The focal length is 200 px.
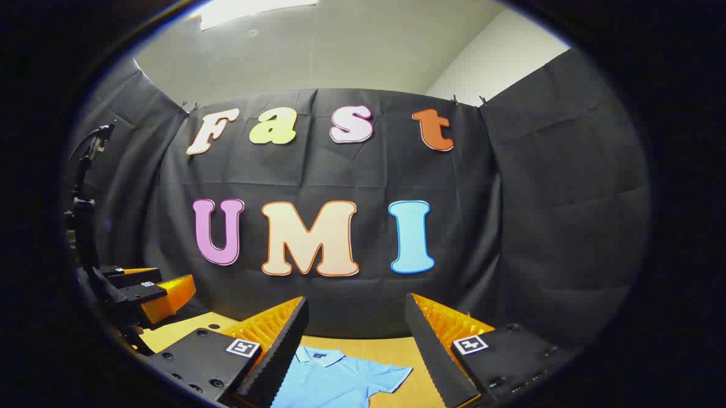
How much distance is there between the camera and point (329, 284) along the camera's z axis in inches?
25.41

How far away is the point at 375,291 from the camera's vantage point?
654mm

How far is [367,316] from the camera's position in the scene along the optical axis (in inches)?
24.95

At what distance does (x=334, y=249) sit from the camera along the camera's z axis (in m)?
0.678

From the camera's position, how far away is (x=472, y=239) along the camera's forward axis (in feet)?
2.421

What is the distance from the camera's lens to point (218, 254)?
22.38 inches

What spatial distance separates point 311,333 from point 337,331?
106 millimetres

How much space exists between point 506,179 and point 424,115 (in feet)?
1.920

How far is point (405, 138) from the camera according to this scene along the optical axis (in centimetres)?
87.0

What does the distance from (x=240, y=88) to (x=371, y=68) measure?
6.458 feet

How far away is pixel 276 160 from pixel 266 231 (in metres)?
0.329

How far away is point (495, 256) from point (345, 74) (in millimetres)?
2961

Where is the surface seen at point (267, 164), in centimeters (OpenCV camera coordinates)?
(-38.6, -18.6, 71.9)

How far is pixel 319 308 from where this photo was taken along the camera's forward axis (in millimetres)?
626

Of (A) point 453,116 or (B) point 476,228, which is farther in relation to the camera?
(A) point 453,116

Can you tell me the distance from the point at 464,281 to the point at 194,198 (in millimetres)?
1197

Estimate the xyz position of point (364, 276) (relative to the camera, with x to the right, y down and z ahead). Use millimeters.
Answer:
(8, 297, 664)

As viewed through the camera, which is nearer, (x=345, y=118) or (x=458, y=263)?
(x=458, y=263)

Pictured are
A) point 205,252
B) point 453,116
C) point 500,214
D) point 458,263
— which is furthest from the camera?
point 453,116

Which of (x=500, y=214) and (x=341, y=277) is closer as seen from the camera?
(x=341, y=277)

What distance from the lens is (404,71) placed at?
7.377ft

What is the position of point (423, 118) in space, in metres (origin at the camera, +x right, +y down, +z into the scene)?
(0.331, -0.528, 0.936)

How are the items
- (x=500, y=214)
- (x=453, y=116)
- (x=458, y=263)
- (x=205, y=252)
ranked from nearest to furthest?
(x=205, y=252)
(x=458, y=263)
(x=500, y=214)
(x=453, y=116)
